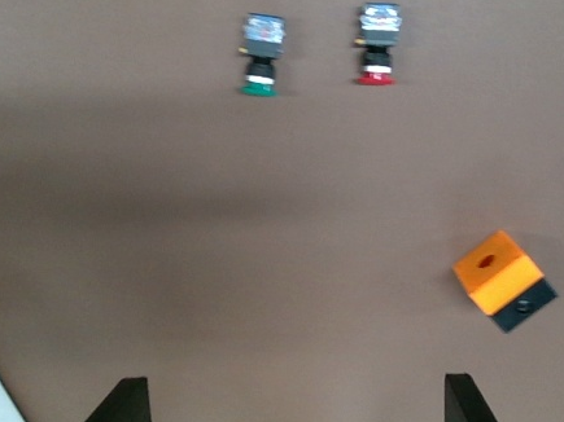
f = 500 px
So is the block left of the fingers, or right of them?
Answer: Right, that's it.
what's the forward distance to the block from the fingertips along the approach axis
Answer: Something like 35.0 centimetres.
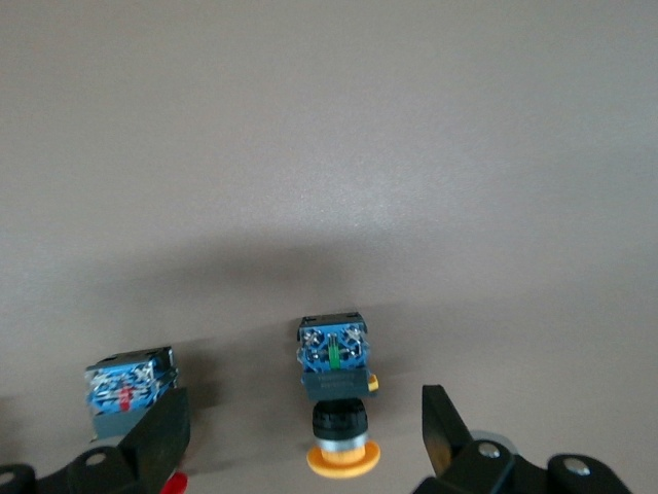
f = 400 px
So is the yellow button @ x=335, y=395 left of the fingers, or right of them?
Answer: Right, that's it.
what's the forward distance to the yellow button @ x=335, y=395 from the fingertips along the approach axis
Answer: Something like 3.2 centimetres.
